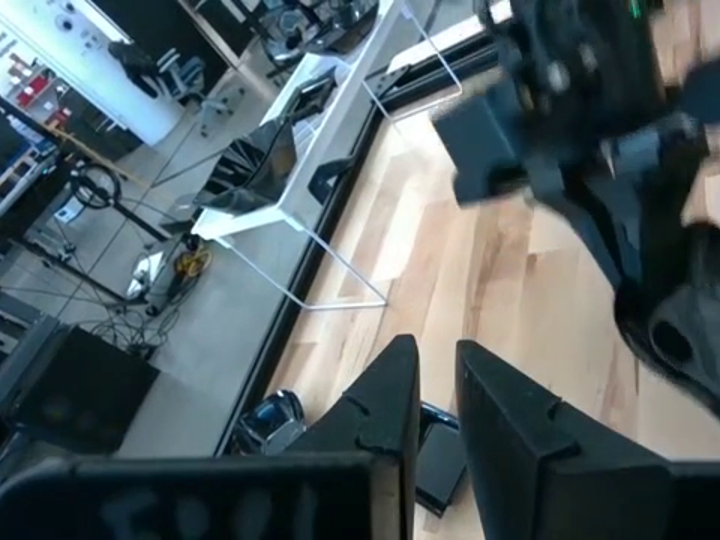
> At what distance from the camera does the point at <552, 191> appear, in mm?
230 mm
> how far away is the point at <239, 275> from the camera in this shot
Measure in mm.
2885 mm
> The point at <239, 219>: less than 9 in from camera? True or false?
false
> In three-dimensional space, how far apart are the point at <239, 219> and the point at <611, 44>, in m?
0.322 m
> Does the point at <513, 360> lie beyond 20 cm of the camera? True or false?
true
